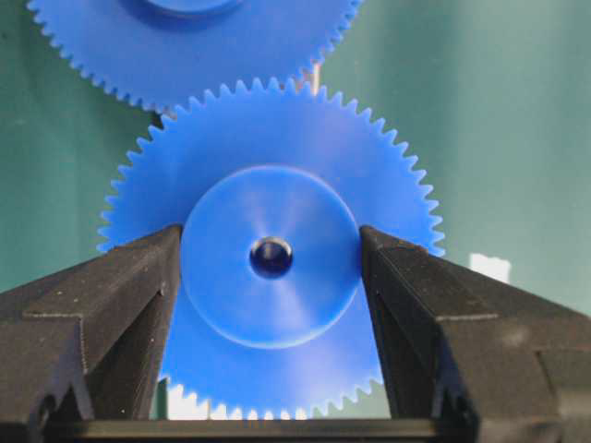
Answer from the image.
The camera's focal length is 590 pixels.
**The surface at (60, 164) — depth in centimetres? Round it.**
roughly 24 cm

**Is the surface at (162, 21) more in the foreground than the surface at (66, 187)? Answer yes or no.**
yes

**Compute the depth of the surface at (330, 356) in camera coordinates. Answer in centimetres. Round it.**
roughly 16 cm

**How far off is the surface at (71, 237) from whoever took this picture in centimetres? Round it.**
roughly 24 cm

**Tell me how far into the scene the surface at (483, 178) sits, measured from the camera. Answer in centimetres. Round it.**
roughly 23 cm

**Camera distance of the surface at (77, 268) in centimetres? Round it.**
roughly 11 cm

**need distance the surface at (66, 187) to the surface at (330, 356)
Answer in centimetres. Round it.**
roughly 14 cm

